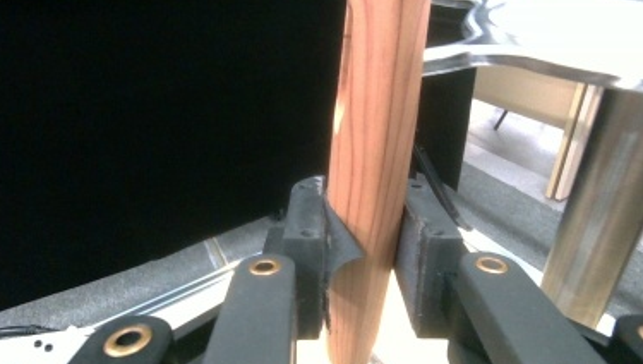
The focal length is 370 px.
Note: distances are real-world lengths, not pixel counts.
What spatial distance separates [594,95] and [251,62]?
115.9cm

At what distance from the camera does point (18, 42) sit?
0.819m

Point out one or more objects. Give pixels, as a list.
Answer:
- pole [611, 200]

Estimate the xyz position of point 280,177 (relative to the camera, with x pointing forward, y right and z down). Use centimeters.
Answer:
(130.5, -14.3, -1.5)

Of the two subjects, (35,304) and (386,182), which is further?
(35,304)

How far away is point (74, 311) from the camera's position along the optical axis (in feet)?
3.703

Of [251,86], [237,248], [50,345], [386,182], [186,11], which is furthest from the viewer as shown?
[237,248]

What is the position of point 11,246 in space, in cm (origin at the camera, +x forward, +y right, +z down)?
(101.9, -85.1, 17.6)

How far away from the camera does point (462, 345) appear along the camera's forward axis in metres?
0.072

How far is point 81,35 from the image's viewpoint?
86.3 cm

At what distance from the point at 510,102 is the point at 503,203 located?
16.51 inches

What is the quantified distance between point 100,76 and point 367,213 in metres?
1.034

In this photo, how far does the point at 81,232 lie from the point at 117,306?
0.249m

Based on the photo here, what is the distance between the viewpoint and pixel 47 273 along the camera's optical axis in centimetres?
110.5

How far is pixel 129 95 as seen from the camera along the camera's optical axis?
3.166 ft

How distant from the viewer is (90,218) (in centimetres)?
107.6

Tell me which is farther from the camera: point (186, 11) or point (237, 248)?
point (237, 248)

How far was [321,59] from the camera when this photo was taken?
1.160 metres
